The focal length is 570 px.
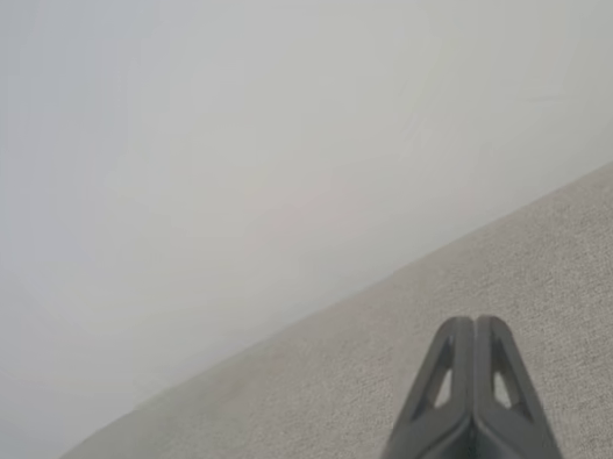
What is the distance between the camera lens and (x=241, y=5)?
1.961 ft

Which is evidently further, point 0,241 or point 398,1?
point 0,241

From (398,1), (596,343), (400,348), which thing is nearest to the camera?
(596,343)

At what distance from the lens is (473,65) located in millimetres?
556

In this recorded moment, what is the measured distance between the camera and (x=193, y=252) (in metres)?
0.754

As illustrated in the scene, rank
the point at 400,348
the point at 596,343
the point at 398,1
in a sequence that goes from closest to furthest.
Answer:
the point at 596,343, the point at 400,348, the point at 398,1

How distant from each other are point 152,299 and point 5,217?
0.186 meters

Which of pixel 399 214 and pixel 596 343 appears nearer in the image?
pixel 596 343

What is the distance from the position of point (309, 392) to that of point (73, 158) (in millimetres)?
439

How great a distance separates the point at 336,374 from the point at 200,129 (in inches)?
13.82

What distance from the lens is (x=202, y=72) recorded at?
0.642 m

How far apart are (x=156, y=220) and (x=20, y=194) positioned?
0.514 feet

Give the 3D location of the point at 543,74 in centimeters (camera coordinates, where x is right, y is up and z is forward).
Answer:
(22.7, 15.4, 53.8)

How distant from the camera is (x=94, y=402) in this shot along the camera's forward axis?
921 millimetres

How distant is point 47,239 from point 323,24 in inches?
17.27

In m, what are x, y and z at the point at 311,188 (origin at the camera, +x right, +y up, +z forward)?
(0.008, 0.045, 0.671)

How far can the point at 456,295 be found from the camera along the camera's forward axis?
38.3cm

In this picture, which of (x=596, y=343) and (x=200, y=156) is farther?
(x=200, y=156)

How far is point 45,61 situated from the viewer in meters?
0.683

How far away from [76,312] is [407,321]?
570 mm

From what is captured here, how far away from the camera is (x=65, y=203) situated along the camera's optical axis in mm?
767

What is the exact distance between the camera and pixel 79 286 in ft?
2.699

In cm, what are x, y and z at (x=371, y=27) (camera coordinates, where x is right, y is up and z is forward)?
(6.4, 19.3, 57.2)
